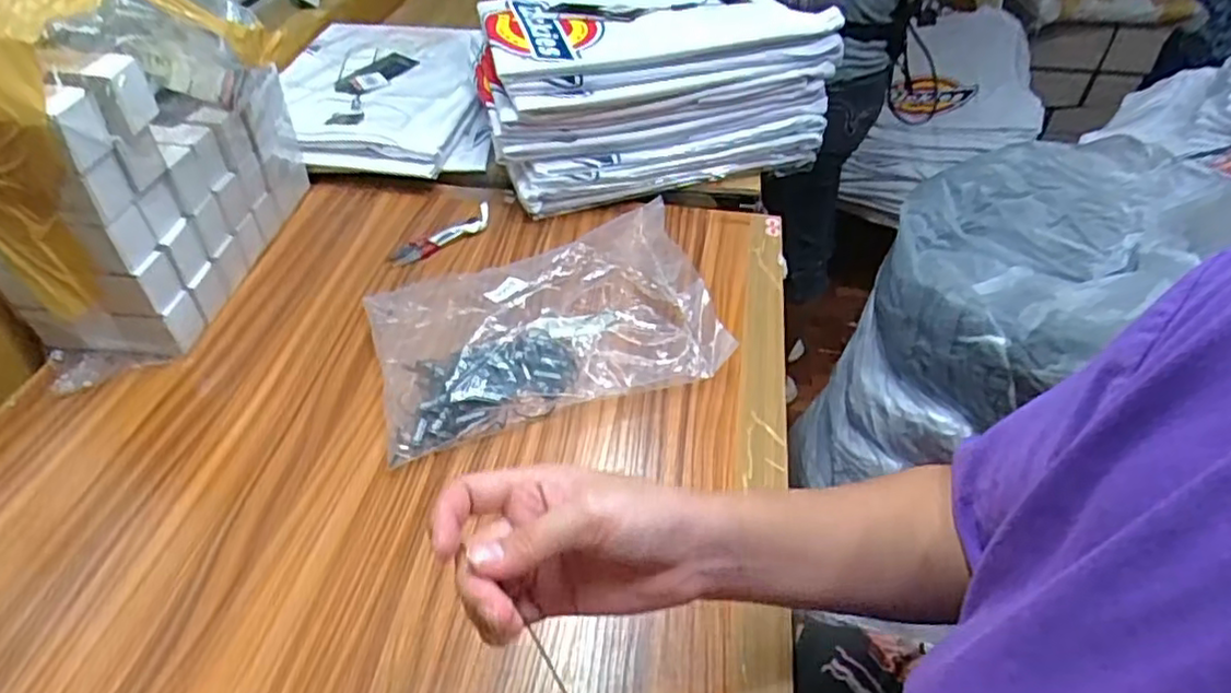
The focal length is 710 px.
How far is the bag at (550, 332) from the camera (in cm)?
59.0
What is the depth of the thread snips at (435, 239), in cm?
72.5
